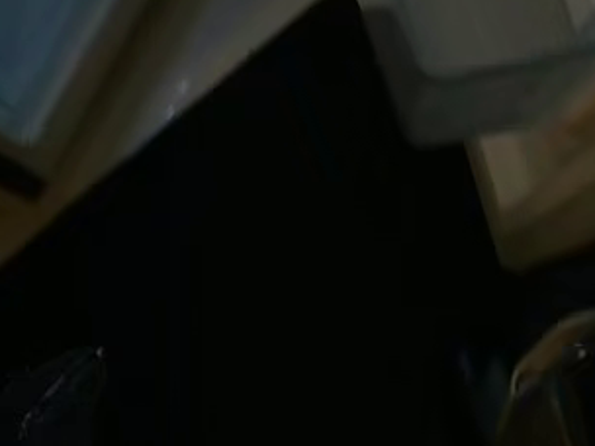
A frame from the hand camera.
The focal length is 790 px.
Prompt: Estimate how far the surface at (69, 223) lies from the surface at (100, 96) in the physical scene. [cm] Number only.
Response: 11.8

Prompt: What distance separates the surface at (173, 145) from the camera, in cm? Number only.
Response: 69.0

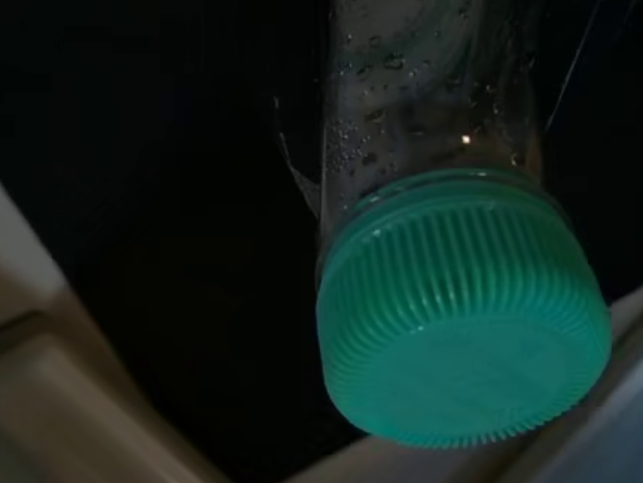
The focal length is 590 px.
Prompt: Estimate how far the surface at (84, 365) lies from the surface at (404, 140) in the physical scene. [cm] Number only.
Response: 73.4

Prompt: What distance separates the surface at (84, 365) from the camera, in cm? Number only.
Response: 71.7

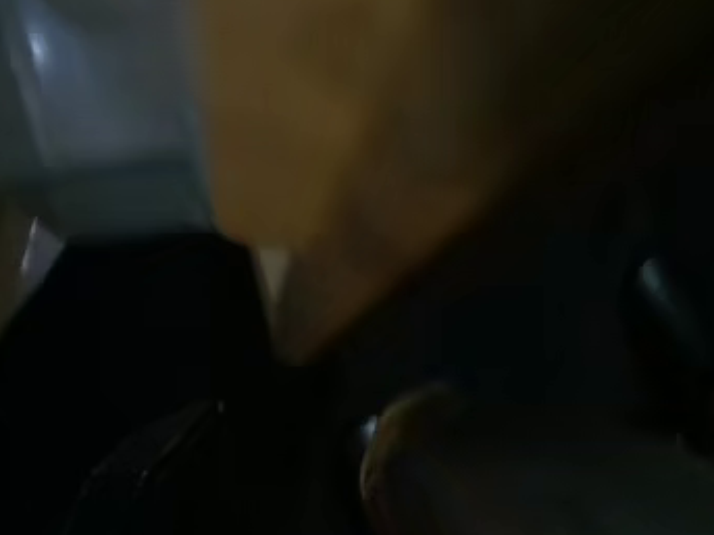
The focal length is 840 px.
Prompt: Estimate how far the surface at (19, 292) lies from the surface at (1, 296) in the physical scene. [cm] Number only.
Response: 1.3

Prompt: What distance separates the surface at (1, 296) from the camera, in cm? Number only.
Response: 62.7

